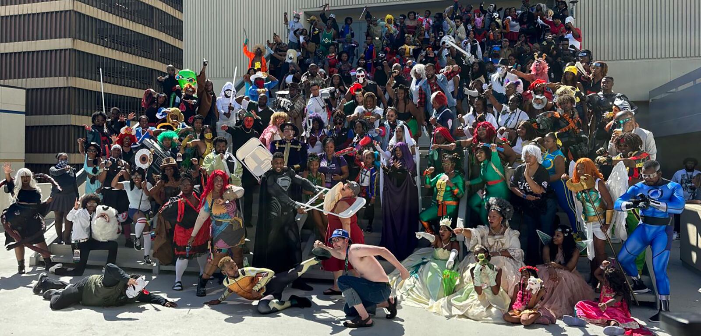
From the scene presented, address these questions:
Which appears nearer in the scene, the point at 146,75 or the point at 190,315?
the point at 190,315

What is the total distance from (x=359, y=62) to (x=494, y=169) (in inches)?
302

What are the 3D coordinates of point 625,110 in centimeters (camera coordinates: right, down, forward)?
(388, -81, 777)

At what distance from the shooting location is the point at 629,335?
5.49 meters

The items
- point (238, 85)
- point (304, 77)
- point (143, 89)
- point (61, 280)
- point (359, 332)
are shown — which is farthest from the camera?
point (143, 89)

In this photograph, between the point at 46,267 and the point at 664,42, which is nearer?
the point at 46,267

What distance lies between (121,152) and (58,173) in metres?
1.24

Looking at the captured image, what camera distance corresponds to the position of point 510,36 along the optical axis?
46.8ft

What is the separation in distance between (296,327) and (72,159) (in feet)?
107

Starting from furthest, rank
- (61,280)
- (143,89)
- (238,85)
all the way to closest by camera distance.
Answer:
(143,89), (238,85), (61,280)

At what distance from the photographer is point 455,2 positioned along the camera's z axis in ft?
51.5

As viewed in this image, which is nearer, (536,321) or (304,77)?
(536,321)

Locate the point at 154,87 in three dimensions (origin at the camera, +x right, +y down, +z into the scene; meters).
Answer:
(-14.14, -5.81, 39.75)

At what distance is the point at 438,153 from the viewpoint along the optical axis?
8172mm

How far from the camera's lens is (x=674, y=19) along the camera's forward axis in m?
16.3

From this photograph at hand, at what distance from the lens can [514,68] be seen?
39.0 feet

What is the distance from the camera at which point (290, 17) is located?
1967 cm

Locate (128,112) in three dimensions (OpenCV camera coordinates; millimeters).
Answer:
(-15206, -3805, 37688)

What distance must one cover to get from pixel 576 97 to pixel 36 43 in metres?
34.6

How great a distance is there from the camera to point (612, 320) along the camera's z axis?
5727 millimetres

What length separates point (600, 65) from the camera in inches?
407

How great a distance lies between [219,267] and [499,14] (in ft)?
41.5

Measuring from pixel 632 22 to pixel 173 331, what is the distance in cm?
1618
